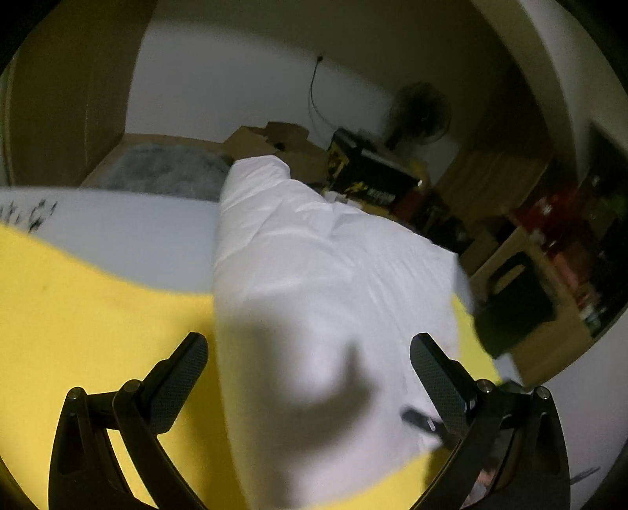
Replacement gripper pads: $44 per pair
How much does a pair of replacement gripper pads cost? $44
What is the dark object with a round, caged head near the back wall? A fan
Quick one: the point at (191, 257) or the spot at (422, 114), which is farther out from the camera? The spot at (422, 114) is the farther one.
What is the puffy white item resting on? A bright yellow surface
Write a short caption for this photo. A gripper's two black fingers reach toward a puffy white item in a cluttered room.
How far do you reckon the point at (487, 237) is from the spot at (422, 114), in metres? approx 0.97 metres
Which of these two is further from the camera: the point at (181, 297), the point at (324, 163)? The point at (324, 163).
